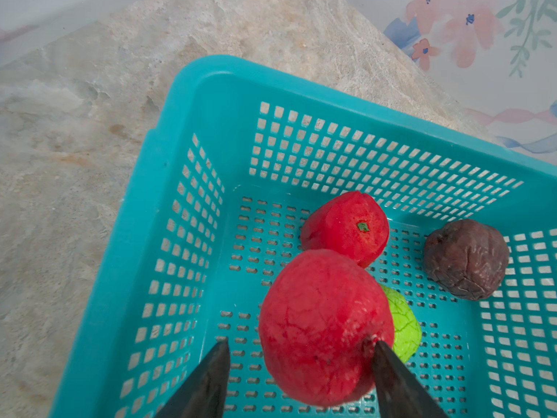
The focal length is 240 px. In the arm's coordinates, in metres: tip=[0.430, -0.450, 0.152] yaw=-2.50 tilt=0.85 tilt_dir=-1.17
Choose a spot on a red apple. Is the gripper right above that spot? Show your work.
Red apple: pixel (325, 326)
Going straight down, the gripper lands at: (302, 349)
Error right in the picture ≈ 0.006 m
Error up in the picture ≈ 0.008 m
Picture right, in the arm's axes = (cos(yaw), sin(yaw)) = (cos(-2.50), sin(-2.50)) = (-0.801, -0.598)
Picture up, in the arm's axes = (-sin(yaw), cos(yaw)) = (0.598, -0.801)
Move = error right · picture right + error up · picture up = 0.006 · (-0.801, -0.598) + 0.008 · (0.598, -0.801) = (0.000, -0.010) m
Goal = tip + move = (0.430, -0.450) + (0.000, -0.010) = (0.430, -0.460) m
Distance to move = √(0.000² + (-0.010)²) = 0.010 m
Lined up (within 0.02 m)? 0.010 < 0.02, so yes
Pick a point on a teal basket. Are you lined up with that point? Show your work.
Teal basket: pixel (296, 83)
Going straight down, the gripper lands at: (302, 349)
Error right in the picture ≈ 0.003 m
Error up in the picture ≈ 0.145 m
Picture right, in the arm's axes = (cos(yaw), sin(yaw)) = (cos(-2.50), sin(-2.50)) = (-0.801, -0.598)
Picture up, in the arm's axes = (-sin(yaw), cos(yaw)) = (0.598, -0.801)
Move = error right · picture right + error up · picture up = 0.003 · (-0.801, -0.598) + 0.145 · (0.598, -0.801) = (0.084, -0.118) m
Goal = tip + move = (0.430, -0.450) + (0.084, -0.118) = (0.514, -0.568) m
Distance to move = √(0.084² + (-0.118)²) = 0.145 m
Lined up (within 0.02 m)? 0.145 ≥ 0.02, so no
